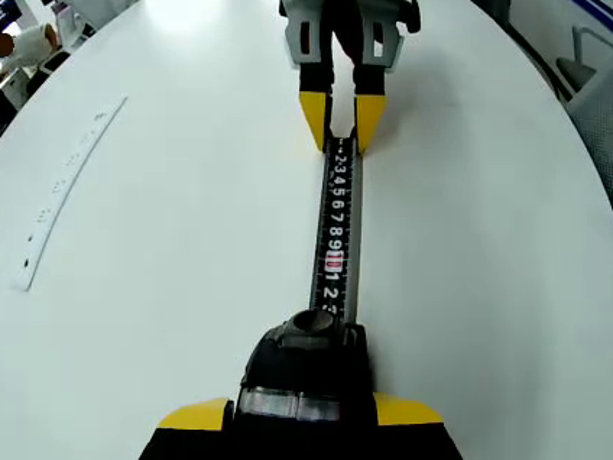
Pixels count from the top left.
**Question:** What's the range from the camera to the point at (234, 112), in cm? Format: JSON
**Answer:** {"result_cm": 28.8}

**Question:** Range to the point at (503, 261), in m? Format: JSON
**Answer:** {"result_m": 0.169}

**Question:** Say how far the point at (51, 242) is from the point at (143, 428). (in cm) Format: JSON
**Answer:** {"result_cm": 24.0}

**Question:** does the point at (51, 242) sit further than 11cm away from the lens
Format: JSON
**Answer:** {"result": true}

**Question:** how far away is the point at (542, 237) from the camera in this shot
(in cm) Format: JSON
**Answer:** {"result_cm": 17.0}

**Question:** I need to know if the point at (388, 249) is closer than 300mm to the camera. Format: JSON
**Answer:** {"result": true}

